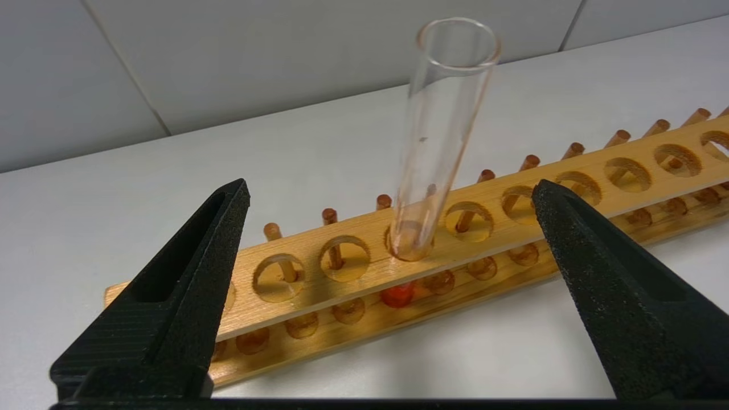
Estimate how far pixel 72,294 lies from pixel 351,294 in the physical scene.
about 213mm
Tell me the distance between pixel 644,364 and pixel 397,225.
about 83mm
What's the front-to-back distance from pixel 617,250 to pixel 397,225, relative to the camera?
about 51mm
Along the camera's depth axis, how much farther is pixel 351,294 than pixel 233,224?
about 44mm
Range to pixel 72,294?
about 245mm
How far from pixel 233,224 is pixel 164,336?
about 44mm
